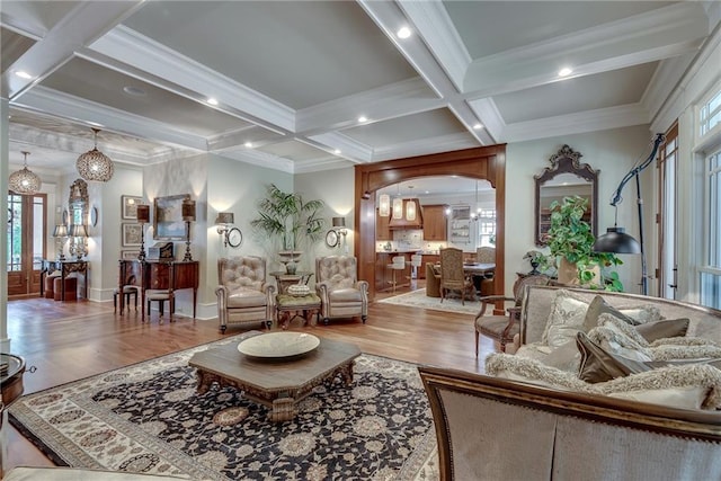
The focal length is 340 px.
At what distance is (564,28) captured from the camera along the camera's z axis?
2799mm

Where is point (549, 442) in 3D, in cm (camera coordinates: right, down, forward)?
(50, 54, 90)

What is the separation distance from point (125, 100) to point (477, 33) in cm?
397

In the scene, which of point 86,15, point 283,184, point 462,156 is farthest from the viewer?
point 283,184

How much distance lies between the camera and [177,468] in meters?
1.88

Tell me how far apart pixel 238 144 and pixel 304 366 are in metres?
3.86

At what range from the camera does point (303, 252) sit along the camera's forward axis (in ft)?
23.2

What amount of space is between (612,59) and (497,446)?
10.7 ft

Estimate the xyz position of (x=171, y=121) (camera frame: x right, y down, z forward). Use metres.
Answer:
(-2.65, -1.68, 4.72)

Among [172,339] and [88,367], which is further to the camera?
[172,339]

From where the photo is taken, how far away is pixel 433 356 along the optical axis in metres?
3.72

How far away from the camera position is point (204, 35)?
2.82 metres

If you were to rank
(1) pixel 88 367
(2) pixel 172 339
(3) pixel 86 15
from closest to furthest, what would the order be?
(3) pixel 86 15
(1) pixel 88 367
(2) pixel 172 339

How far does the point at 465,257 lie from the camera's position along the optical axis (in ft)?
32.8

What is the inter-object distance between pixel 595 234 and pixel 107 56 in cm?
576

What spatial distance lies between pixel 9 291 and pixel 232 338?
628 cm

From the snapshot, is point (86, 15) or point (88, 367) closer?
point (86, 15)

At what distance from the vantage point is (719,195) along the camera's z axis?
2.51 metres

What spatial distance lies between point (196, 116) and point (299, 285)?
9.16ft

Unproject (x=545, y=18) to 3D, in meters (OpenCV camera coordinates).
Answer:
(1.47, -1.76, 2.66)

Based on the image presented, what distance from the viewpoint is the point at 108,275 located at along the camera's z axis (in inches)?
276

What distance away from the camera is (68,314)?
5.66 metres
